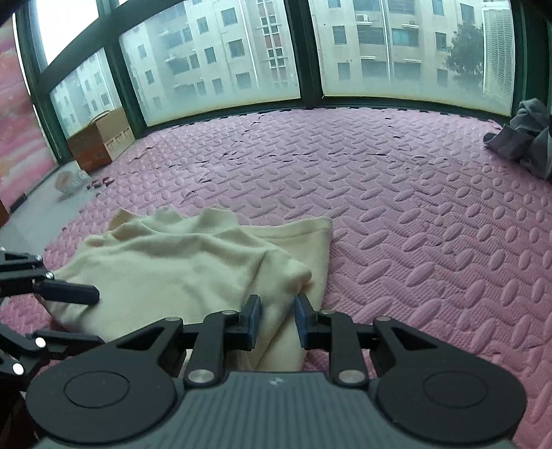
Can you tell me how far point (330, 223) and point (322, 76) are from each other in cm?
53.5

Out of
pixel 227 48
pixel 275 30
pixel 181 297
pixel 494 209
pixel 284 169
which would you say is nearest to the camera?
pixel 181 297

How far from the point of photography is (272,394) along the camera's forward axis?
0.05m

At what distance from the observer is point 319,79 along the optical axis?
0.55 m

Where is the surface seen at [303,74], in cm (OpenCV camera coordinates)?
(6.8, -40.3, 53.6)

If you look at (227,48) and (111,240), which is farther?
(227,48)

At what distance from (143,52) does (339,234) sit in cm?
84.5

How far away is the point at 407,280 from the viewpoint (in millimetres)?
176

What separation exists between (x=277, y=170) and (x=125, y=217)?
0.21 metres

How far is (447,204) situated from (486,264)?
0.286 feet

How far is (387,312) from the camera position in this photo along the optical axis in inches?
6.32

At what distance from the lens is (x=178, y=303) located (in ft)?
0.53

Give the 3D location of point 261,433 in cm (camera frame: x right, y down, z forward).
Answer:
(-0.3, 3.7, 3.8)

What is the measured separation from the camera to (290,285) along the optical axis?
0.16m

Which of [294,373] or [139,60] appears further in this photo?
[139,60]

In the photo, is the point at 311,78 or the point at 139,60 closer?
the point at 311,78

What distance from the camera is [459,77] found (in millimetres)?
428

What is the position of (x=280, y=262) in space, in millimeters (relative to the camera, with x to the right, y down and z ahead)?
(3, 17, 182)

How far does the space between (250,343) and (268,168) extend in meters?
0.30

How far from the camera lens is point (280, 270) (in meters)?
0.17

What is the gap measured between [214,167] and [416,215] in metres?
0.31

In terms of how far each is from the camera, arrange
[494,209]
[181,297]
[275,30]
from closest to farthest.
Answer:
[181,297] → [494,209] → [275,30]

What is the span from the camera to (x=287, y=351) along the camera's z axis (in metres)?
0.13
